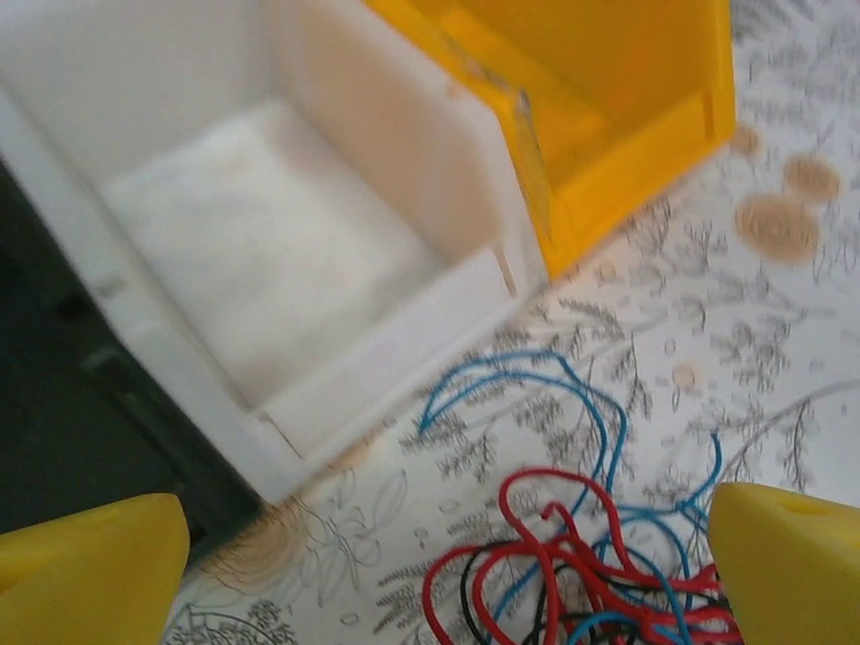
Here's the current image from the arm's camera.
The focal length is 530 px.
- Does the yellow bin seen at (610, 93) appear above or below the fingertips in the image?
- Above
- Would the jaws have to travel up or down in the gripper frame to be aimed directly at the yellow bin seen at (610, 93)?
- Up
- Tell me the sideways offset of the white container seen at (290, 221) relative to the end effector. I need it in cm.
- Left by 6.5 cm
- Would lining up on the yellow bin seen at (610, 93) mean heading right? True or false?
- True
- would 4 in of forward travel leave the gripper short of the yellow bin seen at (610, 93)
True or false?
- True
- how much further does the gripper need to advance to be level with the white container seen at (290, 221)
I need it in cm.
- 15.6 cm
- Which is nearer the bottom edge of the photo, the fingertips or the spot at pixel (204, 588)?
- The spot at pixel (204, 588)
